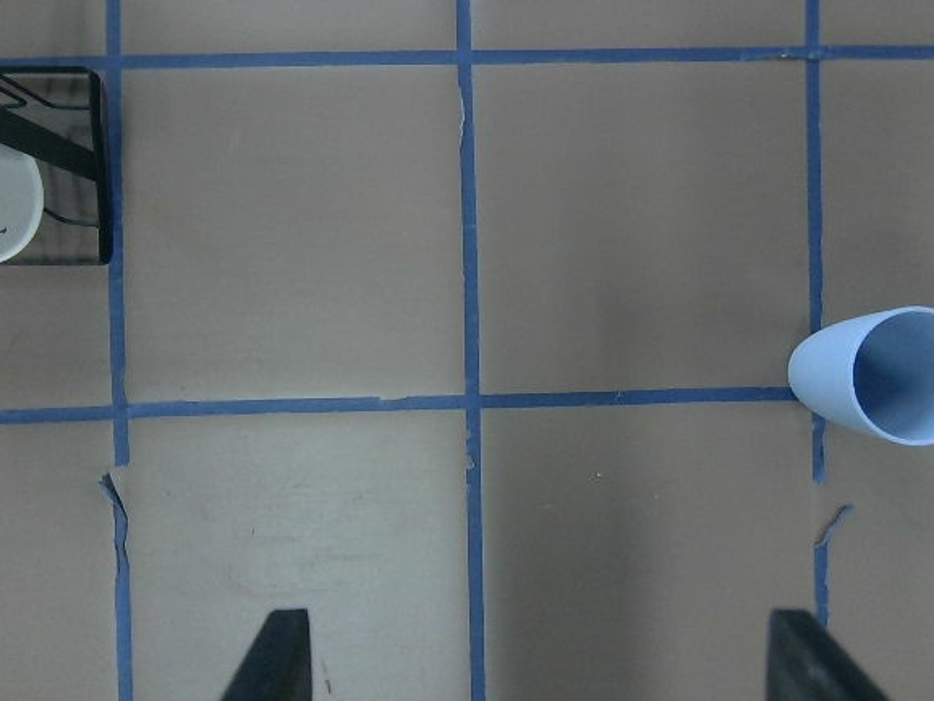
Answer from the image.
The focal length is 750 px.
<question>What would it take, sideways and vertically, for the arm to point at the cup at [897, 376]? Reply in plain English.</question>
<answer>Lining up the fingers on the cup at [897, 376] means moving them 26.2 centimeters right and 0.8 centimeters up.</answer>
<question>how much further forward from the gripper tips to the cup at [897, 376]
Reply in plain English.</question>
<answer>For the fingertips to be even with the cup at [897, 376], the arm must advance 33.7 centimeters.</answer>
